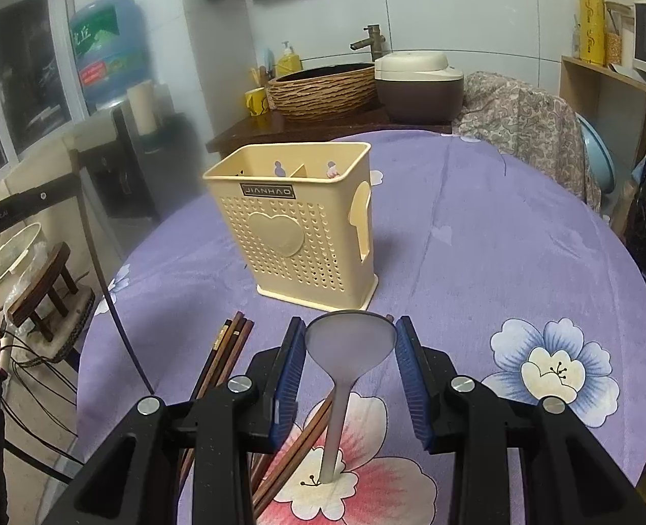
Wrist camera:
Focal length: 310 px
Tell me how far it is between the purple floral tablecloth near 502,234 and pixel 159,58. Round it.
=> 120 centimetres
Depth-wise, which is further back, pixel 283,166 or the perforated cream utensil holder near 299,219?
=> pixel 283,166
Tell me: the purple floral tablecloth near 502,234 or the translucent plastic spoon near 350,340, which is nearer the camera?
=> the translucent plastic spoon
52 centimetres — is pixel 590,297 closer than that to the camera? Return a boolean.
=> true
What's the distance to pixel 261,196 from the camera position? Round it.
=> 25 centimetres
